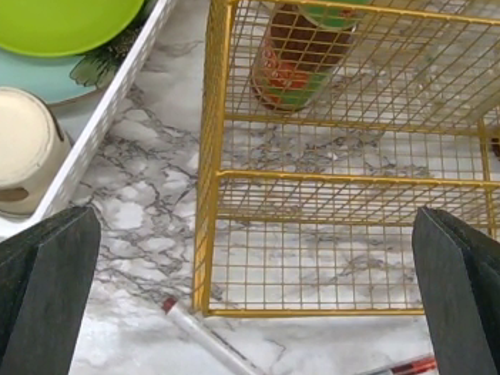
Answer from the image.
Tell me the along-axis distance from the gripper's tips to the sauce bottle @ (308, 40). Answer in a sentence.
In the pointing direction, the distance still to close between the jaws and the sauce bottle @ (308, 40) is 178mm.
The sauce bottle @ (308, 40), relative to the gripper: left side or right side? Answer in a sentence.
From the hand's current position, the sauce bottle @ (308, 40) is to the right.
